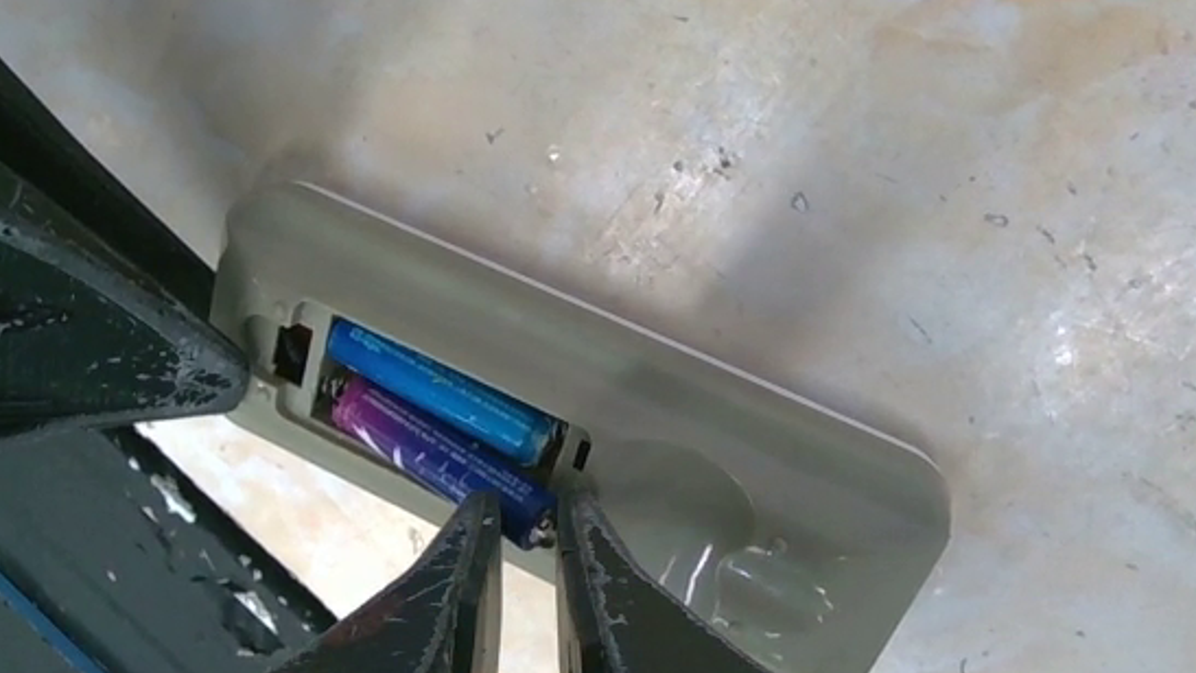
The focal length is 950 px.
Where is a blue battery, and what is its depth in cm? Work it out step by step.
Pixel: (429, 385)
Opposite edges: (329, 337), (548, 446)
Size in pixels = sqrt((548 - 329)^2 + (446 - 337)^2) = 245 px
Physical size: about 4.3 cm
Distance from the camera = focal length * physical size / size in pixels = 950 * 4.3 / 245 = 16.7 cm
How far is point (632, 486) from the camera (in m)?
0.150
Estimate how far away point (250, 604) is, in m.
0.216
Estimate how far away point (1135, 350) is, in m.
0.139
